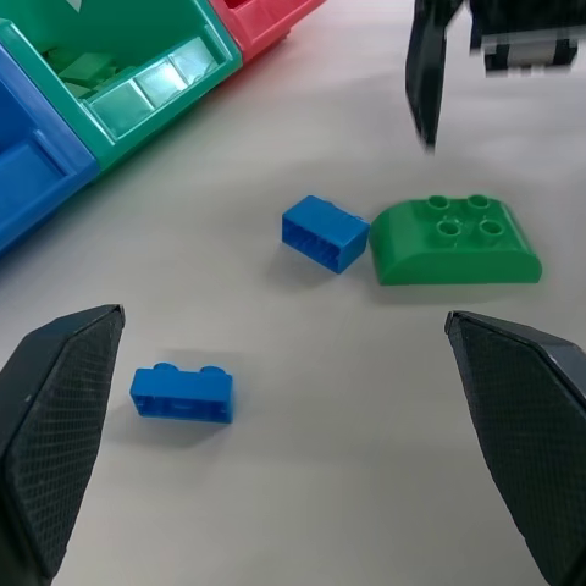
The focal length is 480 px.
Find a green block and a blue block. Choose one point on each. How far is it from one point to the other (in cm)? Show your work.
Green block: pixel (436, 241), depth ≈ 18.2 cm
Blue block: pixel (324, 232), depth ≈ 19.6 cm
Gap in the image plane ≈ 4.1 cm
Depth gap = 19.6 − 18.2 = 1.4 cm
Straight-line distance = √(gap in the image plane² + depth gap²) = √(4.1² + 1.4²) = 4.3 cm
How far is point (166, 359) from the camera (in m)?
0.171
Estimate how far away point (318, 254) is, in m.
0.201
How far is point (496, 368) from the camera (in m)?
0.084
